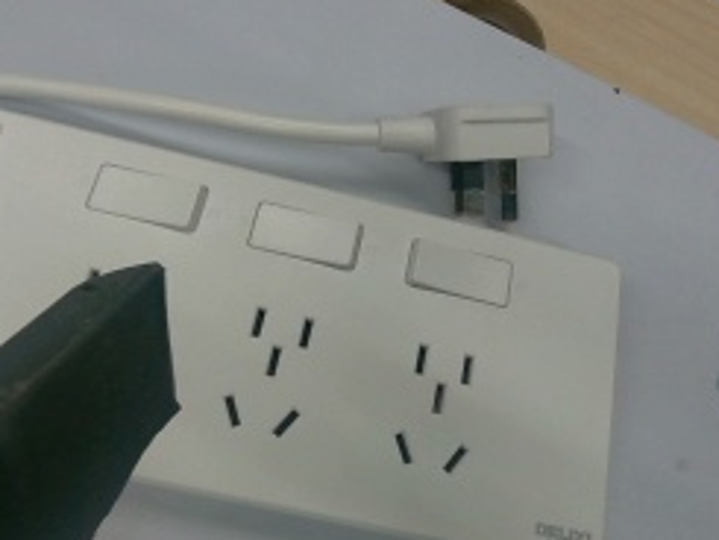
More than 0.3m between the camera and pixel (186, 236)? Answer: nope
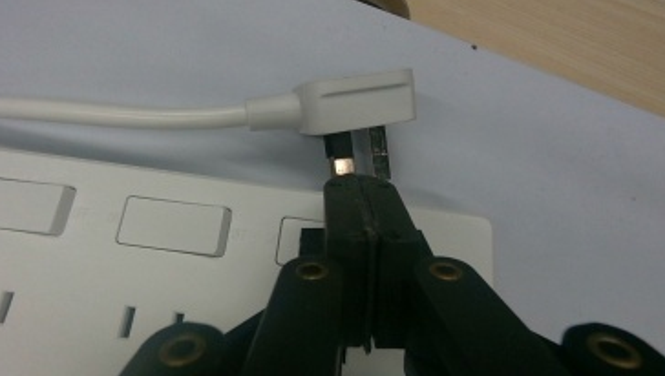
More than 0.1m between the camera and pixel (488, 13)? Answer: yep
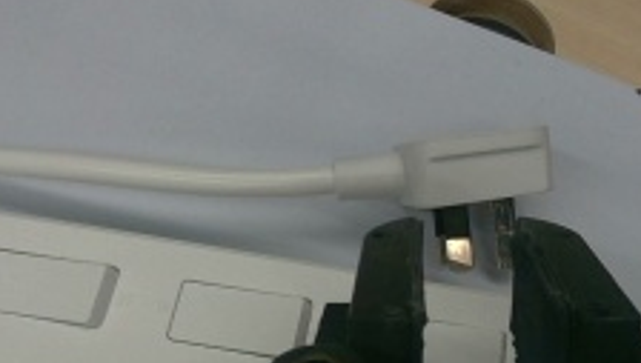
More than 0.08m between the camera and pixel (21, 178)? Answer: yep
